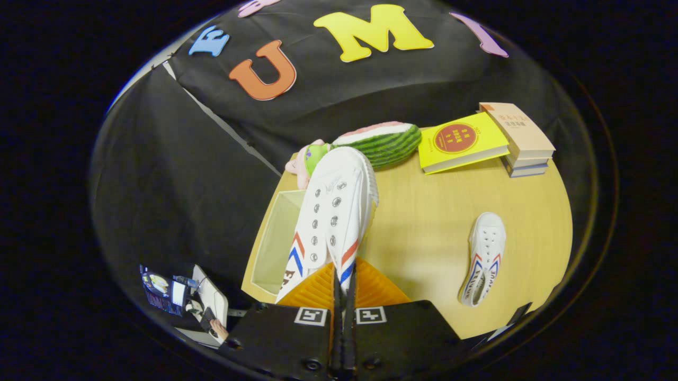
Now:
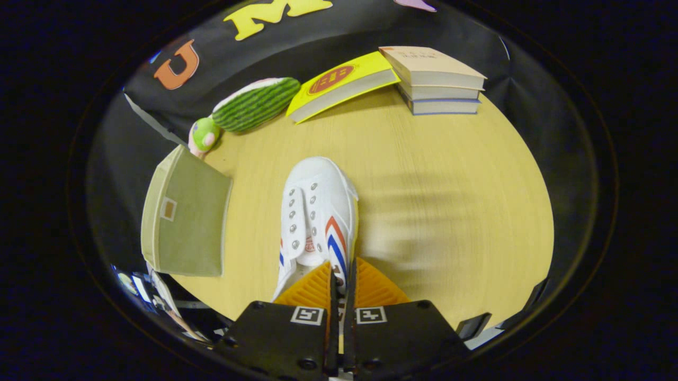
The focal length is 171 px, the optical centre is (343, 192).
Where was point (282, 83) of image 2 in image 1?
[412, 131]
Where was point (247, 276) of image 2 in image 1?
hidden
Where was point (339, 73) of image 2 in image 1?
[463, 134]
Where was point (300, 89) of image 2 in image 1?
[422, 138]
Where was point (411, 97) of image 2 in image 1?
[512, 165]
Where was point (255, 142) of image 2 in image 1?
[388, 185]
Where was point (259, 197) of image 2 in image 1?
[410, 239]
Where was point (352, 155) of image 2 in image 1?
[479, 210]
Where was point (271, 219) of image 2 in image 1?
[425, 258]
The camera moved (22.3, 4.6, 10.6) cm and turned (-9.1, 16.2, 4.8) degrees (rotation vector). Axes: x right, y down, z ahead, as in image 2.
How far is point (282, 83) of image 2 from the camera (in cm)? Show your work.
Same point in image 1: (412, 131)
Lens distortion: too large to triangulate
Estimated depth ≈ 34.4 cm
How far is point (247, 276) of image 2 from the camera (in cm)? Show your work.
Same point in image 1: hidden, so can't triangulate
Estimated depth ≈ 24.3 cm
